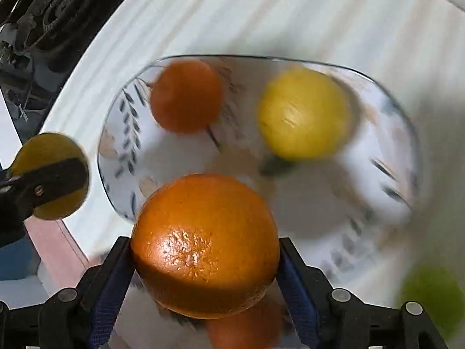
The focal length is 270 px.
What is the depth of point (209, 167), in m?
0.23
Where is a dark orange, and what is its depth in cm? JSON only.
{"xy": [186, 96], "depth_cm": 19.0}
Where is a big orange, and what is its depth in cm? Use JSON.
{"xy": [205, 242], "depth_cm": 9.2}
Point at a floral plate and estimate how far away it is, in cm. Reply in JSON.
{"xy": [338, 206], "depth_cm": 17.6}
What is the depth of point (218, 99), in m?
0.20
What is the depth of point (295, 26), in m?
0.22
